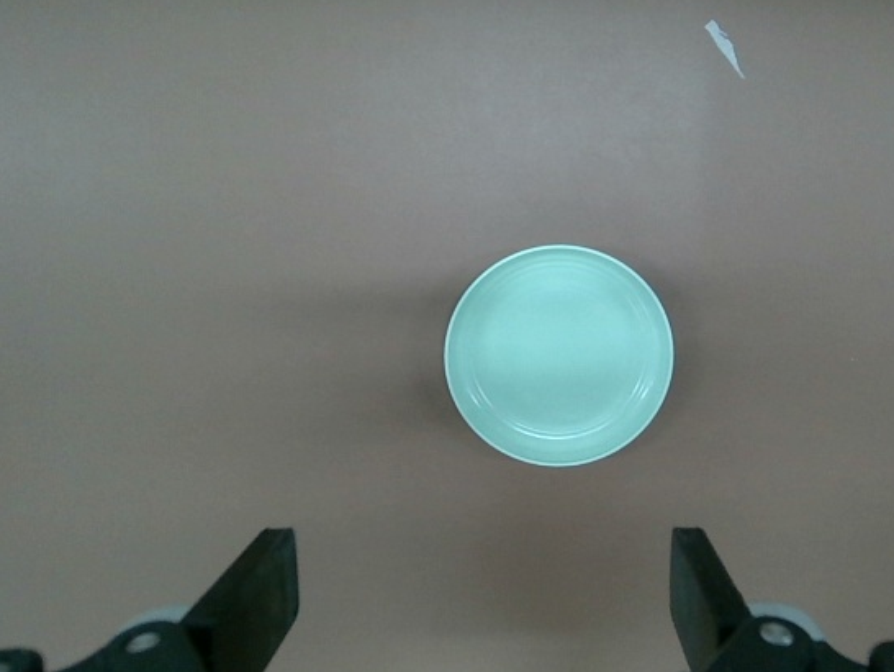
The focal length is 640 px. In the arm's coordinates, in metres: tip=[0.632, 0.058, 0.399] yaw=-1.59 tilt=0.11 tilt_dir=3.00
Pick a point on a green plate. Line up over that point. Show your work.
Green plate: at (559, 354)
Spot straight below the gripper: (520, 282)
Offset right in the image ≈ 0.033 m
Offset up in the image ≈ -0.066 m
Image right, in the arm's axes = (cos(yaw), sin(yaw)) = (cos(-1.59), sin(-1.59)) = (-0.019, -1.000)
Image up, in the arm's axes = (-sin(yaw), cos(yaw)) = (1.000, -0.019)
Move = offset right × image right + offset up × image up = 0.033 × (-0.019, -1.000) + (-0.066) × (1.000, -0.019) = (-0.067, -0.032) m
Goal = tip + move = (0.632, 0.058) + (-0.067, -0.032) = (0.565, 0.026) m
Length of the move = √((-0.067)² + (-0.032)²) = 0.074 m
Lined up before moving (within 0.02 m)? 0.074 ≥ 0.02, so no
